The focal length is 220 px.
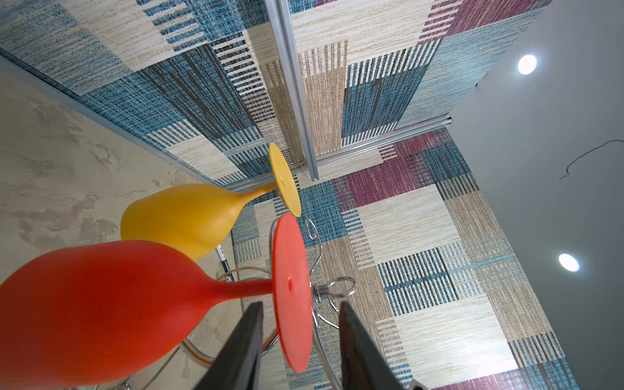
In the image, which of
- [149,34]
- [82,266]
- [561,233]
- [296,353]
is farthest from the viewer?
[561,233]

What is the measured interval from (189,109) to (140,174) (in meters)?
0.169

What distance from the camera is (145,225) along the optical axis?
20.8 cm

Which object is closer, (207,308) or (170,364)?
(207,308)

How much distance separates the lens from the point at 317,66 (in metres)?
0.478

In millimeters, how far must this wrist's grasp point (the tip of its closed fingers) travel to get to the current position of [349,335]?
22

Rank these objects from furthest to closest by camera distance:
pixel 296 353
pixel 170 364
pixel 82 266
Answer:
pixel 170 364 > pixel 82 266 > pixel 296 353

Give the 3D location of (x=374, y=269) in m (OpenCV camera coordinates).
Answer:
(0.257, 0.265, 0.771)

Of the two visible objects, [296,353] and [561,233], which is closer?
[296,353]

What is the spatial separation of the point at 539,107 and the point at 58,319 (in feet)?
7.772

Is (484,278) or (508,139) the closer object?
(484,278)

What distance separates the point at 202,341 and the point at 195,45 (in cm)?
59.5

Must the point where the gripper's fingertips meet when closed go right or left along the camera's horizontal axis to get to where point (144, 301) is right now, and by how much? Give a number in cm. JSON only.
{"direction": "left", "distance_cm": 8.5}

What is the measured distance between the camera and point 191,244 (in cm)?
21.3

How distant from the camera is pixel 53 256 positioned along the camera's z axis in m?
0.135

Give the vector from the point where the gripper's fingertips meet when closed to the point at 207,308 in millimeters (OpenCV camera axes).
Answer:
(-58, 18, 38)

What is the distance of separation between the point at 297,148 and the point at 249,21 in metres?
0.456

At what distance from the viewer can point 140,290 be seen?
0.119m

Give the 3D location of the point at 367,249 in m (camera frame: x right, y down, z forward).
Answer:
(0.237, 0.206, 0.793)

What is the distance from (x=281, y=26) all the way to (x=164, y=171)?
1.430 ft

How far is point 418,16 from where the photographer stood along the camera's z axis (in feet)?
1.362

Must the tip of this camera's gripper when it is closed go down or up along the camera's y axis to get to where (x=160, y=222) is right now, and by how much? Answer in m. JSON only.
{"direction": "up", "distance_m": 0.021}

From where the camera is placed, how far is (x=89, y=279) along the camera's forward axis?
0.387 feet

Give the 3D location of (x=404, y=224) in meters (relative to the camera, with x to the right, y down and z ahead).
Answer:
(0.374, 0.119, 0.793)

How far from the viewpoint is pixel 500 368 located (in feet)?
2.135

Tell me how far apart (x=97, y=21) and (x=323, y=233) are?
74.8 centimetres

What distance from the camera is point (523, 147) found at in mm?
1711
